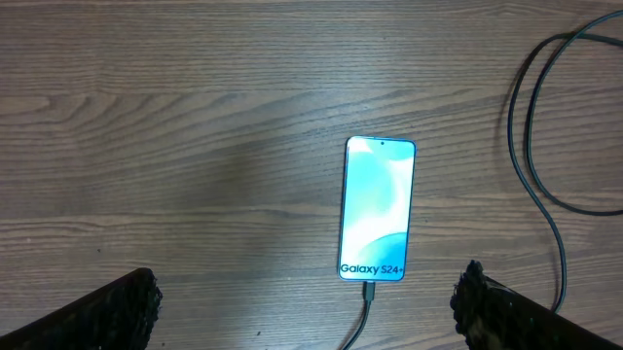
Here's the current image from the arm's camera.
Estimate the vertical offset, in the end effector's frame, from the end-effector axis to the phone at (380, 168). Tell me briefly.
It's 0.071m down.

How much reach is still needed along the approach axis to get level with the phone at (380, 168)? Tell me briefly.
Something like 0.238m.

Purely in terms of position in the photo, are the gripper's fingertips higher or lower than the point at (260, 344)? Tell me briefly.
The gripper's fingertips are higher in the photo.

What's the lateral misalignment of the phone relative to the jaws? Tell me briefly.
0.073m right, more or less.

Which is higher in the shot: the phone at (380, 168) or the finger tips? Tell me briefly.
The phone at (380, 168) is higher in the shot.

